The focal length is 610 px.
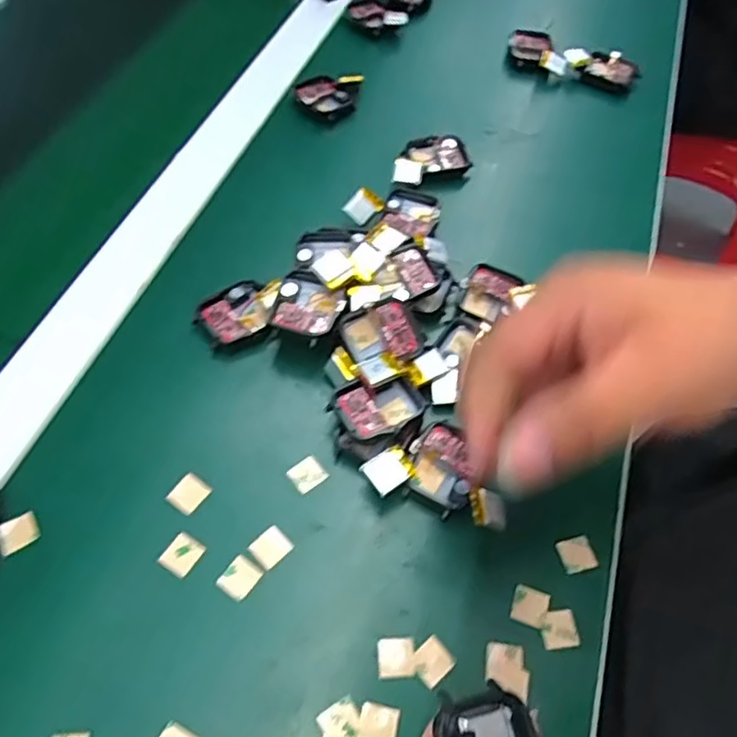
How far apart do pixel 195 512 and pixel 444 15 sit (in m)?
0.513

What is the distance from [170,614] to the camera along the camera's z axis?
277 millimetres

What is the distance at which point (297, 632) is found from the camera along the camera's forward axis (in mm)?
275

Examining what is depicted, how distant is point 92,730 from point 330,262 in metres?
0.250

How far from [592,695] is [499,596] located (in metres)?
0.055

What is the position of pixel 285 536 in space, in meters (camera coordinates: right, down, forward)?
(-0.041, 0.082, 0.299)

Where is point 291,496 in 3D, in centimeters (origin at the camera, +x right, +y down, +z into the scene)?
(-3.9, 6.5, 31.2)

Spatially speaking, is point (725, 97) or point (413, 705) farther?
point (725, 97)

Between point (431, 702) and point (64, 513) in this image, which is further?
point (64, 513)

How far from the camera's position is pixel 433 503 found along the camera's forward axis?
309 millimetres

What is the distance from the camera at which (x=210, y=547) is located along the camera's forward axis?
29.5 cm

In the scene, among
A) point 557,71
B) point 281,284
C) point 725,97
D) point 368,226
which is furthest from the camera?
point 725,97

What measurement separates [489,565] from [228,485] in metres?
0.136

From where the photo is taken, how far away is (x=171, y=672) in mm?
264

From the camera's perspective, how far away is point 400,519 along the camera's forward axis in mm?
306

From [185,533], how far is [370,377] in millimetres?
120

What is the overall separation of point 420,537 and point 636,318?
0.481 ft

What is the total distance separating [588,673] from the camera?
0.274 m

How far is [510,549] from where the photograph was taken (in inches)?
11.88

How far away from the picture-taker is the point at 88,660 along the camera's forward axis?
0.266 metres

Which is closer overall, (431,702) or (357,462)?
(431,702)

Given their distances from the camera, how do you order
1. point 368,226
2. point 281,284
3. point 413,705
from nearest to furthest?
point 413,705, point 281,284, point 368,226

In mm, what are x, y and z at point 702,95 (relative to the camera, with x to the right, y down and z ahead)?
(520, -425, 953)
